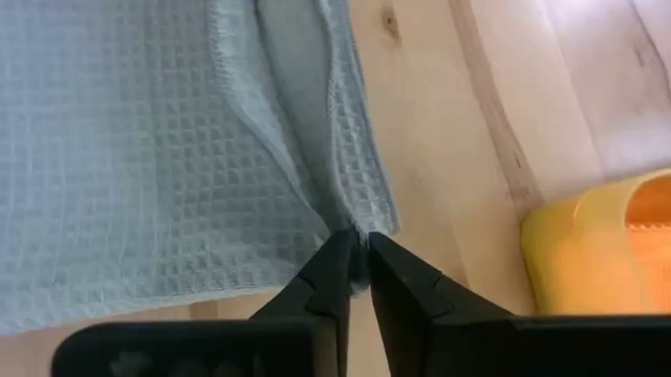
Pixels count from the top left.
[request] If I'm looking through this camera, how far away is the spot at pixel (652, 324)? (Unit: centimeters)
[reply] It's 3.5 centimeters away.
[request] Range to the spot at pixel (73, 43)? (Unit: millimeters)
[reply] It's 162 millimeters away.
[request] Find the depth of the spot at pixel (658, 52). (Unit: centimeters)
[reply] That's 19.3 centimeters.
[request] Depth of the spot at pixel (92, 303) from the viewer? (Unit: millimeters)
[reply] That's 139 millimeters.
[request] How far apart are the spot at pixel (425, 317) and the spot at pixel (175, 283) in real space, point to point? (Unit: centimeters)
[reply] Around 11.7 centimeters, point to point.
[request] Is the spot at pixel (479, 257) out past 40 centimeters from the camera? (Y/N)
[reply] N.
